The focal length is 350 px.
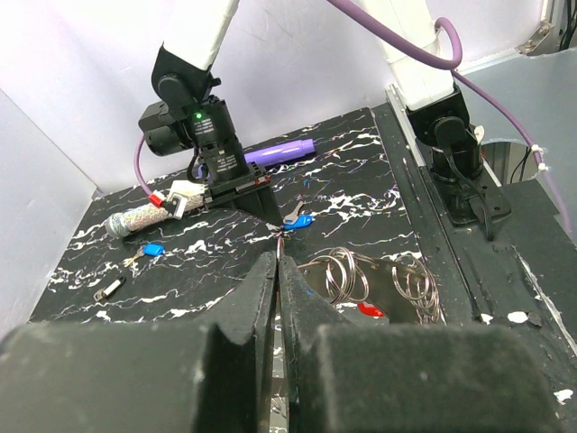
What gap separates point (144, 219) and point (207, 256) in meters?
0.185

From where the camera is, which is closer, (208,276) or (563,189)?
(563,189)

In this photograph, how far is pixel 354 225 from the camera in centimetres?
51.7

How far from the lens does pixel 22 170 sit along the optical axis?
727 mm

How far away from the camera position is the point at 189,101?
1.363 feet

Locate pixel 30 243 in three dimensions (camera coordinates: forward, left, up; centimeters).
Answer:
(70.8, 51.1, -4.8)

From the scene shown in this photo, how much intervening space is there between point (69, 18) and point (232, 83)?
0.297 m

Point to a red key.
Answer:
[370,309]

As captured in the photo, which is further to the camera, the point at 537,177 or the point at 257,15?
the point at 257,15

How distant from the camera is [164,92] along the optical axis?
0.410 meters

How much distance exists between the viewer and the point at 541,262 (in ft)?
1.257

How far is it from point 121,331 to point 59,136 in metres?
0.935

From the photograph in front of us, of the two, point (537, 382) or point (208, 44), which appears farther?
point (208, 44)

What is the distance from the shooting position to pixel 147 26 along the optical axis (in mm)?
614

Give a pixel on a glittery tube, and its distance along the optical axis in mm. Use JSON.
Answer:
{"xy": [135, 221], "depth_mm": 689}

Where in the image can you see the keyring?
(347,271)

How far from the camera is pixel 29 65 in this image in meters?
0.677

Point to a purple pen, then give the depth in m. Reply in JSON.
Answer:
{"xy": [279, 151], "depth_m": 0.668}

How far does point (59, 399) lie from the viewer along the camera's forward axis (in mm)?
29

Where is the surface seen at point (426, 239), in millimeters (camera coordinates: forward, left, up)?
(462, -190, -26)

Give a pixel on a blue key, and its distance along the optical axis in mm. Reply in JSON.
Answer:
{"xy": [302, 219], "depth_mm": 562}

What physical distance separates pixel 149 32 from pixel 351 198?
0.460 metres
